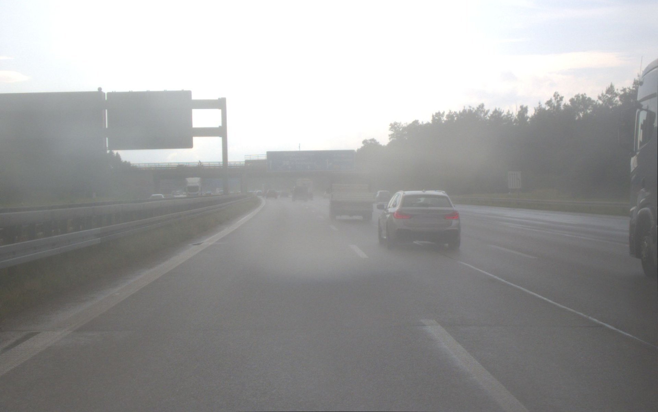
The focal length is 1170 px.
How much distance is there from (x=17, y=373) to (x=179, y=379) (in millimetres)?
1380

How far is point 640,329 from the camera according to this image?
42.0 ft

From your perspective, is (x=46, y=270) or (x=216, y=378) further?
(x=46, y=270)

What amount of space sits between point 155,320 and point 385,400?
5.43m

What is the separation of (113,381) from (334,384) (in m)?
1.73

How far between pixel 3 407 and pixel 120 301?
295 inches

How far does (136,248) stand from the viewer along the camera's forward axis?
25101 millimetres

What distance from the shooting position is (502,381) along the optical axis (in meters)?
8.98

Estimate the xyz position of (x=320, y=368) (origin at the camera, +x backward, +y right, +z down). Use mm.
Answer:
(-9766, -52, 1378)

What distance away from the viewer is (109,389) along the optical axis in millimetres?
8702

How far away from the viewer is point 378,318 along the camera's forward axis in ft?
45.3

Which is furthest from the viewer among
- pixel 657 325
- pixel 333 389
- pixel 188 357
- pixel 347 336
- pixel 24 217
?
pixel 24 217

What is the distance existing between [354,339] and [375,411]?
3680mm

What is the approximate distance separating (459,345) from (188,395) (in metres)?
3.52

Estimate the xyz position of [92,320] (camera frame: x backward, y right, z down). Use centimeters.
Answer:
(-1336, -266, 134)

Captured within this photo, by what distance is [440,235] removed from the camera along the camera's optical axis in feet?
90.5

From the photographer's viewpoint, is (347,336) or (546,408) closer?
(546,408)

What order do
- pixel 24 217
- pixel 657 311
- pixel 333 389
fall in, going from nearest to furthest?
pixel 333 389 → pixel 657 311 → pixel 24 217

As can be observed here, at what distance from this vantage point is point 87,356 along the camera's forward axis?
10.4 metres

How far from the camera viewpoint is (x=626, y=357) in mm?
10789

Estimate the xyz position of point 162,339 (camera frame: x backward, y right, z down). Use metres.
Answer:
(-11.78, -1.64, 1.37)

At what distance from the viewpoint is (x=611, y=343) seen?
11.6m

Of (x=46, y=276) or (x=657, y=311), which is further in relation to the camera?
(x=46, y=276)
